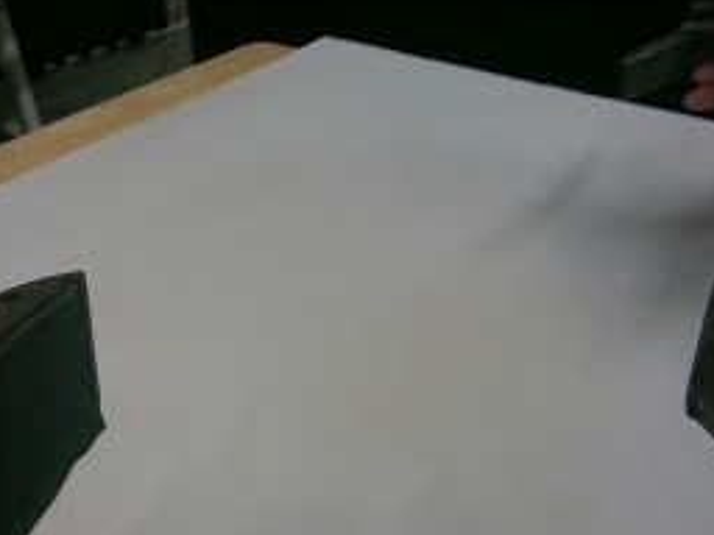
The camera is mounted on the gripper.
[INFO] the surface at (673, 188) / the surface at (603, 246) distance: 103 millimetres
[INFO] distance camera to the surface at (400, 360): 298 millimetres
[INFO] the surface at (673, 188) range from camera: 438 millimetres
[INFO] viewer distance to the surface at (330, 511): 233 millimetres
